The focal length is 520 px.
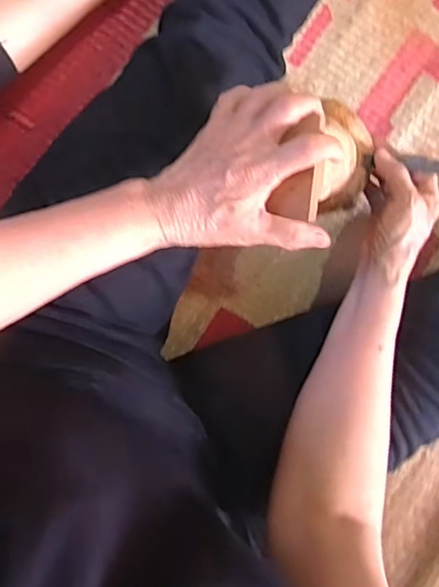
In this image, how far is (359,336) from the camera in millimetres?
466

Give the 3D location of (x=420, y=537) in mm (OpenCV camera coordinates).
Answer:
(221, 248, 644)

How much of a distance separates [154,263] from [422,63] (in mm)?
361

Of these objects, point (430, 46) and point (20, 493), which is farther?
point (430, 46)

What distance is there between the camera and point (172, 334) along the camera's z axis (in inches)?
22.89

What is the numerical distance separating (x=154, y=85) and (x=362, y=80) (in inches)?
9.69

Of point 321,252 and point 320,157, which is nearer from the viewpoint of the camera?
point 320,157

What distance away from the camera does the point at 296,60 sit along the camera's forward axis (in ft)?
1.70

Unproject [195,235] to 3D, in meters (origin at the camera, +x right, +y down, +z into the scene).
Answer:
(-0.016, -0.045, 0.374)

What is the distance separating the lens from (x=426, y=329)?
1.639ft

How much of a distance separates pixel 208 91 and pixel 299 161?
11.6cm

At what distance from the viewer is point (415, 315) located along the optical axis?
50.2cm

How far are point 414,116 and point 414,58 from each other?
6.4 cm

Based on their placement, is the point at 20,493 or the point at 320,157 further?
the point at 320,157

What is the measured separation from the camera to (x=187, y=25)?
39.2 centimetres

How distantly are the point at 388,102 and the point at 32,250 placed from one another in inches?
15.84

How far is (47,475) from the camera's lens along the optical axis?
0.807 feet

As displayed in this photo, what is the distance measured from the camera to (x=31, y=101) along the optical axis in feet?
1.64

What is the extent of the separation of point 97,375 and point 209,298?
19.0cm

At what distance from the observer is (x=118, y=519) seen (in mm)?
265

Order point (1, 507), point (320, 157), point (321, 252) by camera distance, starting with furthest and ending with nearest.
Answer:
1. point (321, 252)
2. point (320, 157)
3. point (1, 507)

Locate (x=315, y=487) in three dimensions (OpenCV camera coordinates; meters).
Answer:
(0.072, 0.133, 0.432)

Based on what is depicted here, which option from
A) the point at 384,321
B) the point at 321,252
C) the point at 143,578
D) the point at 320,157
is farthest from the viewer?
the point at 321,252
